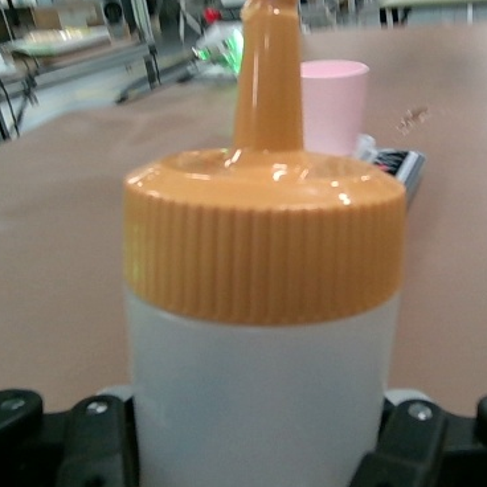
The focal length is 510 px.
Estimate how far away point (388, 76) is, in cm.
96.6
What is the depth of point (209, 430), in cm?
8.9
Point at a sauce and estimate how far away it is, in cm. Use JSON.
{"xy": [264, 293], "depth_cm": 8.3}
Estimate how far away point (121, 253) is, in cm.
44.3
